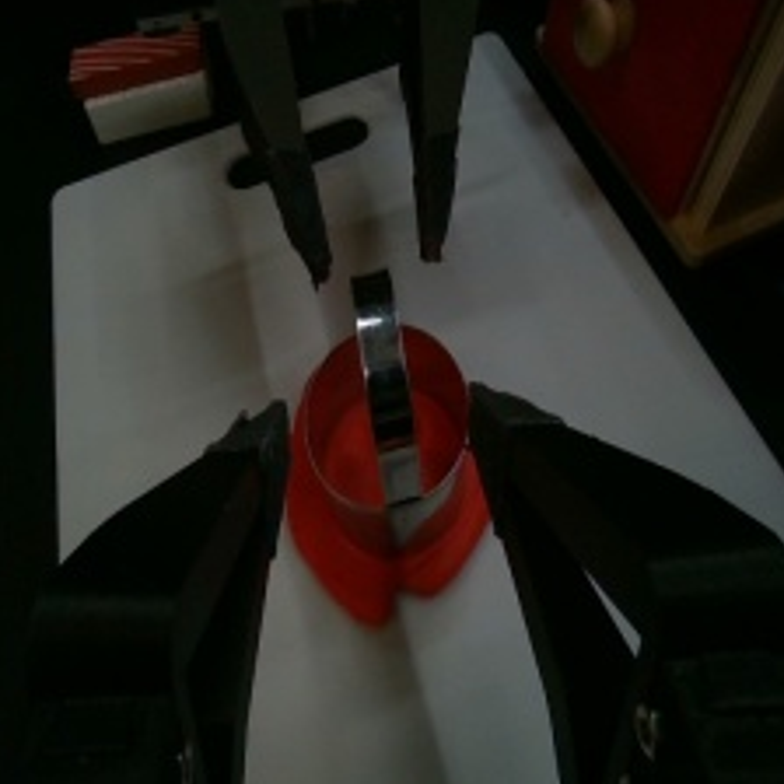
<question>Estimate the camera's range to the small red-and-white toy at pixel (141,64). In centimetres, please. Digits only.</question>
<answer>29.6</answer>
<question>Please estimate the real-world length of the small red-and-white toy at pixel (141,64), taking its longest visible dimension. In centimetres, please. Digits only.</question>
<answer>6.9</answer>
